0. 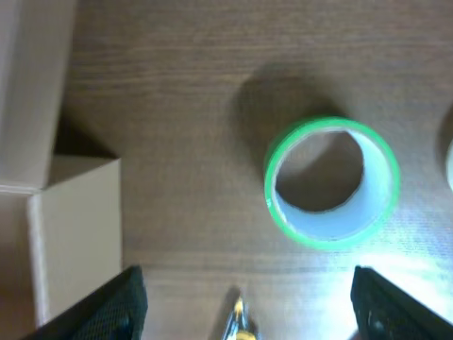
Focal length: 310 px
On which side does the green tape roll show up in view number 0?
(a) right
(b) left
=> (a)
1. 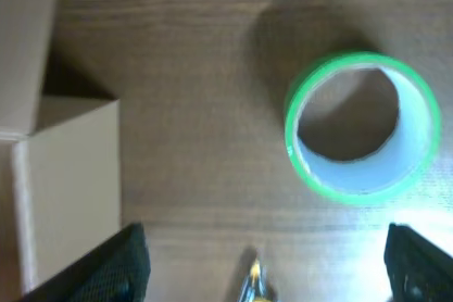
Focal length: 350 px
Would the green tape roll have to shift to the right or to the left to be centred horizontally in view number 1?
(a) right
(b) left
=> (b)
